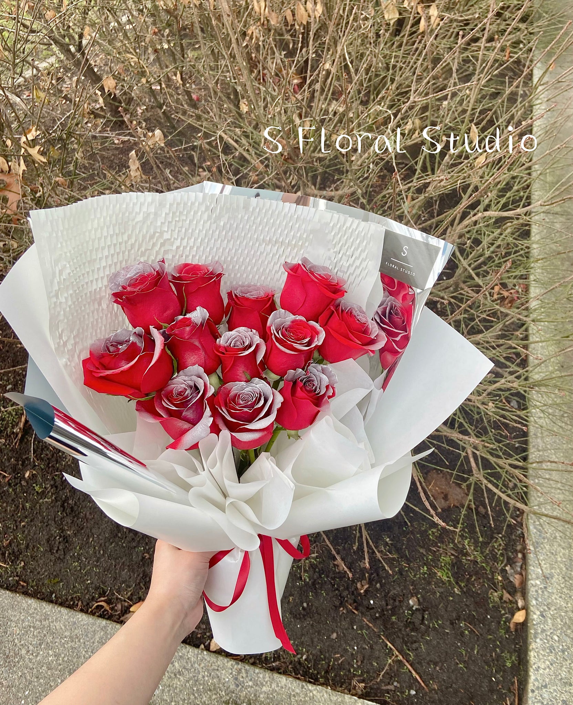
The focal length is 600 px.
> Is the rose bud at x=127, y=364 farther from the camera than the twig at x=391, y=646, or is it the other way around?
The twig is more distant.
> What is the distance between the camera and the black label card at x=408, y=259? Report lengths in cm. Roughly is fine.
Estimated at 51 cm.
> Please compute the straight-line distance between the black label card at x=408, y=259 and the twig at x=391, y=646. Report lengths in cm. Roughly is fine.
Straight line: 58 cm.
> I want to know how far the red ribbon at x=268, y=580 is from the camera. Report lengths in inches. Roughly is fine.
24 in or so.
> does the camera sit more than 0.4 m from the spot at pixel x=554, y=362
Yes
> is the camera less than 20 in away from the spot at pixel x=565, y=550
No
